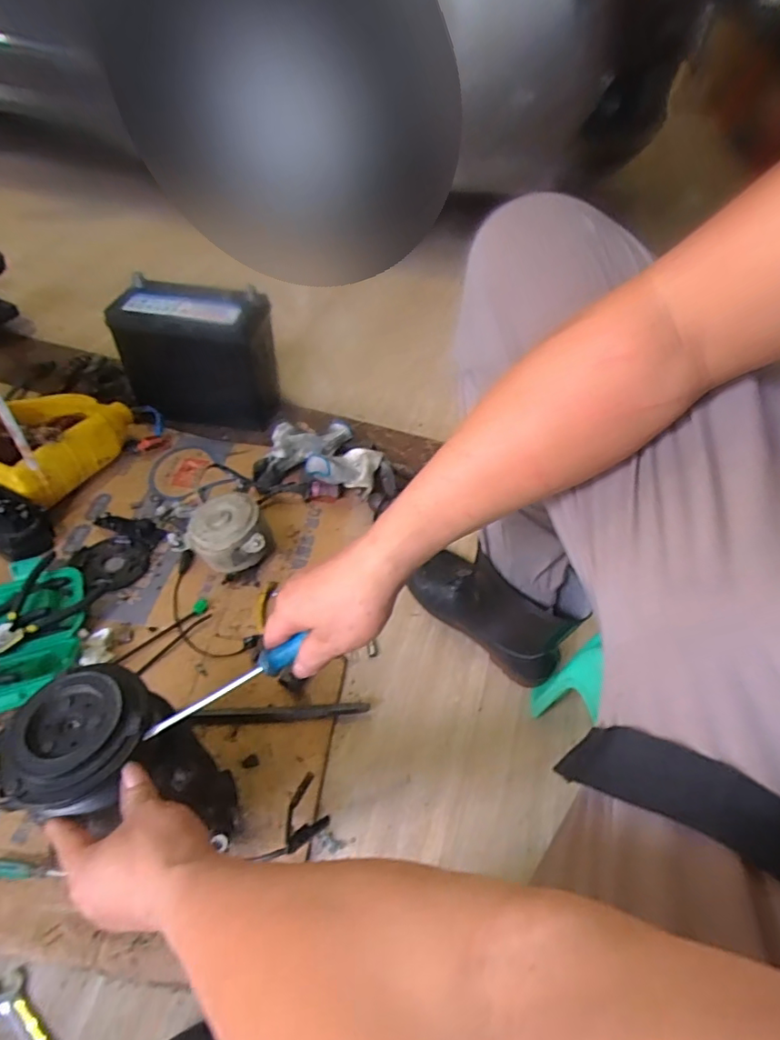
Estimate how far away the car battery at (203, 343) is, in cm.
91.0
